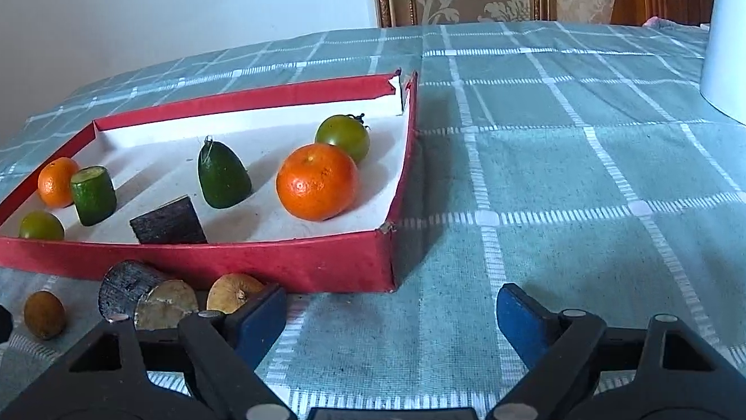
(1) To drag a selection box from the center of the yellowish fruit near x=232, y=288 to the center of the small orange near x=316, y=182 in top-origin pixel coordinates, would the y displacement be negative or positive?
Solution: Negative.
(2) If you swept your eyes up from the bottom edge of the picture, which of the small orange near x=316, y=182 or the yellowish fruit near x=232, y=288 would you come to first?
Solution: The yellowish fruit.
